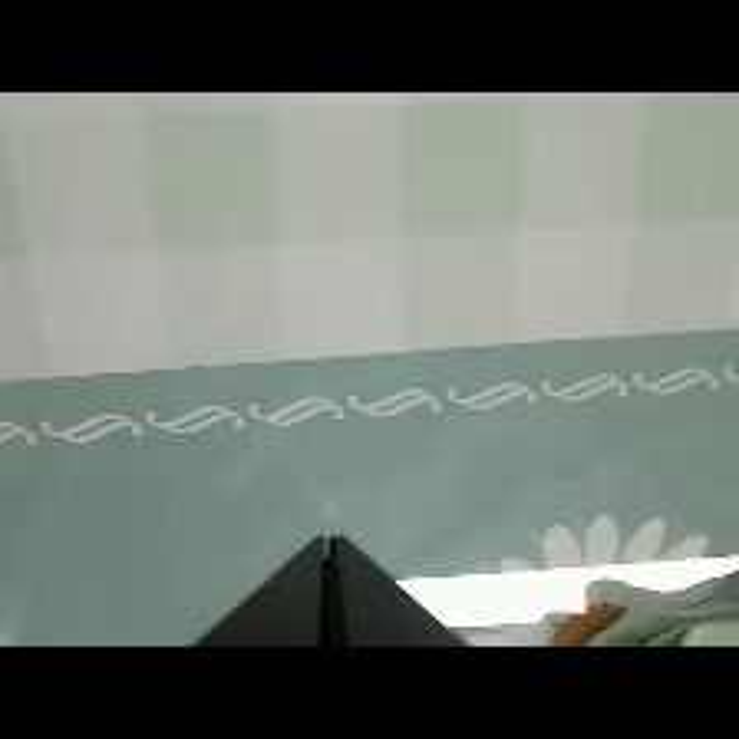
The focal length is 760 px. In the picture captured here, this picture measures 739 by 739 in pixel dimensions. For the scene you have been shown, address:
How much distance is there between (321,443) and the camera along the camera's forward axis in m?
0.275

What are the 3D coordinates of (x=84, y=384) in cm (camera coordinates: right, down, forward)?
(-8.1, -0.9, 25.8)

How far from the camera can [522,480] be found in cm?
28.9

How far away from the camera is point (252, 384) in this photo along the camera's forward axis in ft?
0.868

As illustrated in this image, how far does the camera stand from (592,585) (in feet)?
1.013

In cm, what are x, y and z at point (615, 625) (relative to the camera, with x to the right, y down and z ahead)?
(12.3, 8.9, 31.5)

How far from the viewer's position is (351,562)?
17.4 cm

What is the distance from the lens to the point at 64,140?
0.231 meters

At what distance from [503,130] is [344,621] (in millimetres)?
173

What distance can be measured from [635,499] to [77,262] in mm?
224

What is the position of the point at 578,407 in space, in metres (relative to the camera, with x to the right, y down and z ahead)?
(0.096, -0.002, 0.281)

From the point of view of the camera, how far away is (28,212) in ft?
0.778

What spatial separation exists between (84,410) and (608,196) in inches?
7.69

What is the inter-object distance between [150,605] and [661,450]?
205 millimetres

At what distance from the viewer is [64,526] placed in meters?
0.275

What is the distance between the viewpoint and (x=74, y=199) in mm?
238

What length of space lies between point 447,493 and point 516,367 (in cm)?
5.4

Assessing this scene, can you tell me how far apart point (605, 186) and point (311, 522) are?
158mm
